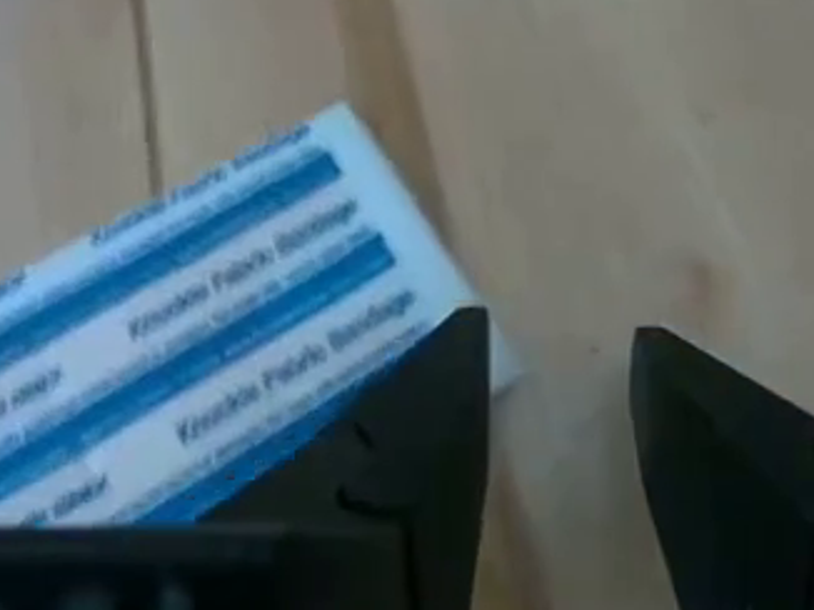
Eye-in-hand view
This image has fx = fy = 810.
Question: Tell me the horizontal and vertical moves to align the end effector with the blue-printed packet located at (121, 376).
Answer: 6.3 centimeters left / 0.7 centimeters down.

Question: how much further forward from fingertips to the blue-printed packet located at (121, 376)
Answer: Approx. 0.6 centimeters.

